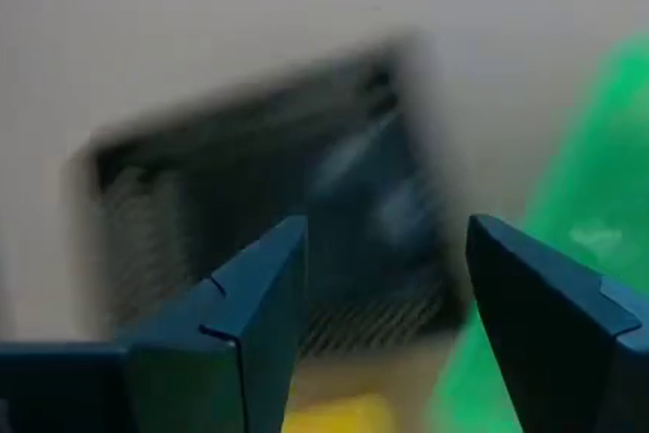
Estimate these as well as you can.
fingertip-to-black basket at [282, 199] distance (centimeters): 15.7
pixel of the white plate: no white plate in this image
